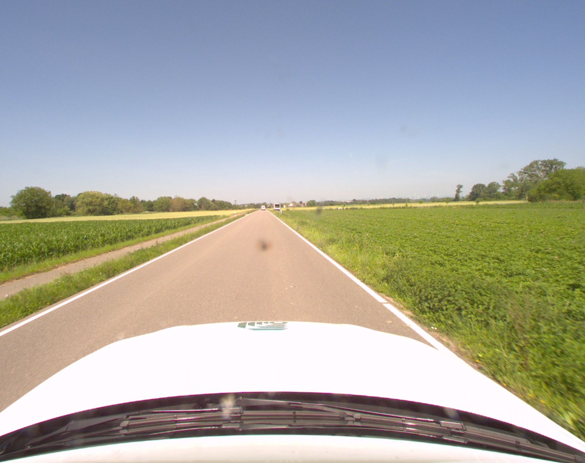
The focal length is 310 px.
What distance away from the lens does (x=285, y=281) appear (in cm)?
641

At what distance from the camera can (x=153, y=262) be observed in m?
9.26

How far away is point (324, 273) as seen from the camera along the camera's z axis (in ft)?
23.6

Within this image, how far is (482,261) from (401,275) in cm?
476

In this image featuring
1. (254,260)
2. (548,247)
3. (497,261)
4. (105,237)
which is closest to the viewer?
(254,260)

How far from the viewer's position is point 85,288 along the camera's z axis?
626 centimetres

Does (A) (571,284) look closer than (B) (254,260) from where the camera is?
Yes

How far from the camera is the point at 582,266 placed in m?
8.18

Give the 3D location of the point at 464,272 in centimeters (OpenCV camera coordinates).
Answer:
(384, 87, 759)

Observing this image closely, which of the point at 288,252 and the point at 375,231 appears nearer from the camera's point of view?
the point at 288,252

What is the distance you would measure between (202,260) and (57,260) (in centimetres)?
743

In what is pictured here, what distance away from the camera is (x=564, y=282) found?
6.98 meters

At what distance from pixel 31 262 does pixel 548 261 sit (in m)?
17.8

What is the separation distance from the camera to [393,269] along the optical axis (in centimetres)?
597

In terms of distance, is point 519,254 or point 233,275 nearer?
point 233,275

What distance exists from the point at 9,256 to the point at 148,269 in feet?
20.7

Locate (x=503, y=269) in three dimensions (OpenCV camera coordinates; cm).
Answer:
(496, 84, 808)

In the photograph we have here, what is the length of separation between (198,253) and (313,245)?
440 cm

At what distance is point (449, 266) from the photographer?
8.16 m

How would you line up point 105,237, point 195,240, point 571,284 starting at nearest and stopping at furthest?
point 571,284, point 195,240, point 105,237

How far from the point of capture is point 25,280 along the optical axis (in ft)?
29.2

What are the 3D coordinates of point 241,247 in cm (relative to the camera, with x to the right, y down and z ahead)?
(-203, 58, 1183)

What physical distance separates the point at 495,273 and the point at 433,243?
5029 mm
